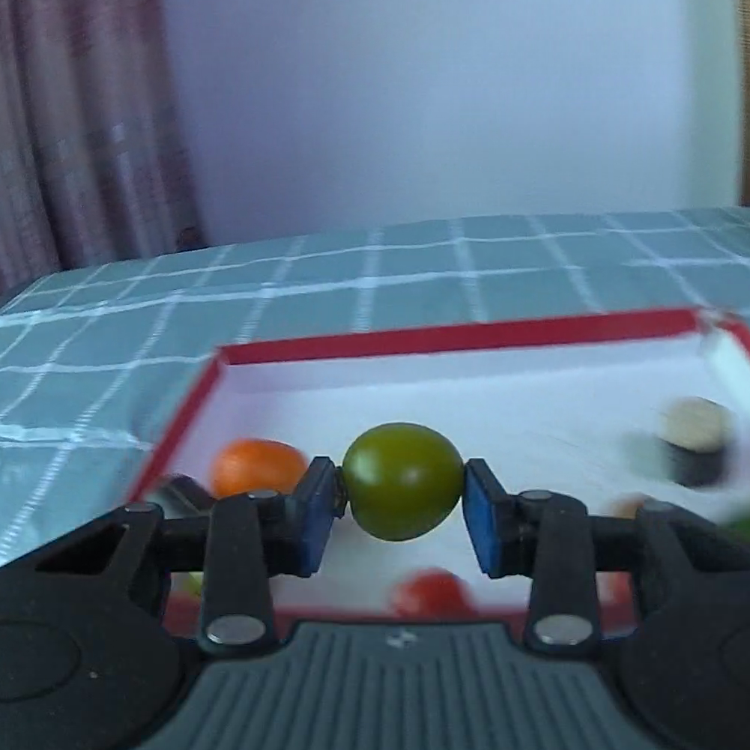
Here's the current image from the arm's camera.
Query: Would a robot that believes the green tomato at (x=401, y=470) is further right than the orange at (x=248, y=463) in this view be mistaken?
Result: no
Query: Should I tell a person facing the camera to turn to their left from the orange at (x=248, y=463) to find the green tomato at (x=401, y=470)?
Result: yes
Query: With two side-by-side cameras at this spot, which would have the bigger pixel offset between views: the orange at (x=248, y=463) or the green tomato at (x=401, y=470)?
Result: the green tomato
